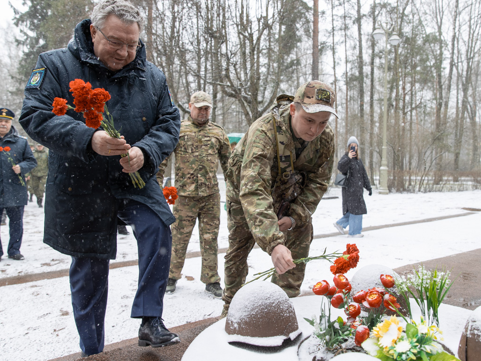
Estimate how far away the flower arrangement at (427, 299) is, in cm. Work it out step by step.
Edges: (427, 269), (427, 325)
True span: about 24.5 cm
Apparent span = 325 - 269 = 56 px
Focal length: about 370 px
Depth = focal length * true span / apparent span = 370 * 24.5 / 56 = 161.9 cm
